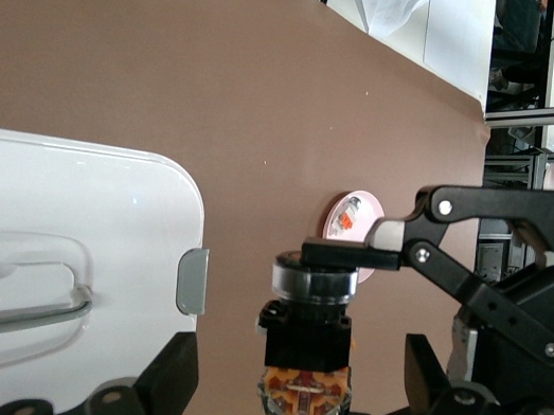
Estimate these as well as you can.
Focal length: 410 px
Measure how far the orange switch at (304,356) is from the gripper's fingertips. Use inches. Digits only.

0.5

